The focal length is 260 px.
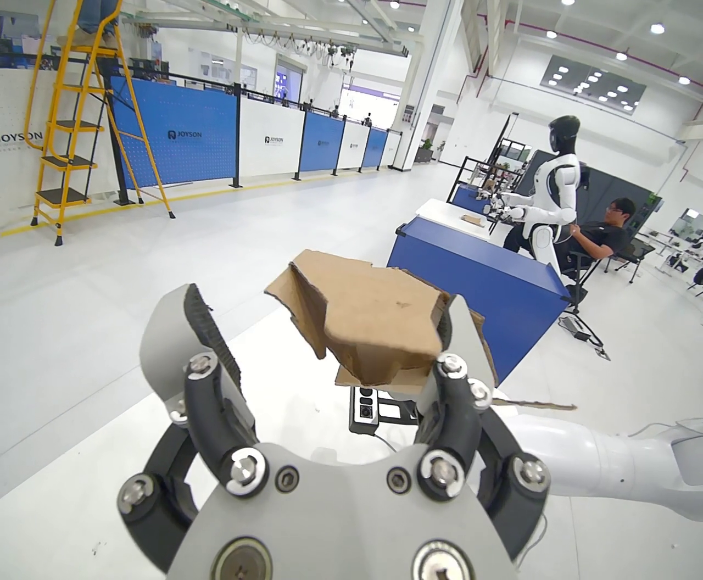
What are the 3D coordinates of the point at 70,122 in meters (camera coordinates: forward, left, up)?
(1.604, 1.851, 1.190)

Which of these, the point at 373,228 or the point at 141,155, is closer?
the point at 141,155

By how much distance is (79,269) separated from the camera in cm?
156.7

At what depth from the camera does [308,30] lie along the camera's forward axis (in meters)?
5.302

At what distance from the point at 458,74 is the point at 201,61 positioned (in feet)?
19.054

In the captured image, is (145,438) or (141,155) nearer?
(145,438)

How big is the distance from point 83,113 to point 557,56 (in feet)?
27.005

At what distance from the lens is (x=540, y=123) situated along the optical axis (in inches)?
220.53

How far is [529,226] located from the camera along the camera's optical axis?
207.2 centimetres

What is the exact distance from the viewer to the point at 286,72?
18.531 ft

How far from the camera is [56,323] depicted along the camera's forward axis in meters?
1.225

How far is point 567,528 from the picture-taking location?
3.194 feet

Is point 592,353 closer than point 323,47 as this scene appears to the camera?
Yes

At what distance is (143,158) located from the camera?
2.375m

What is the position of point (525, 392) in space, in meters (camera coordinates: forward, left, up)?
(1.574, -1.131, -0.588)

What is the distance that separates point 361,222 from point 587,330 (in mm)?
2672

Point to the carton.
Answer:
[373, 317]

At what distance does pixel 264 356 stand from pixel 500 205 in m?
2.104
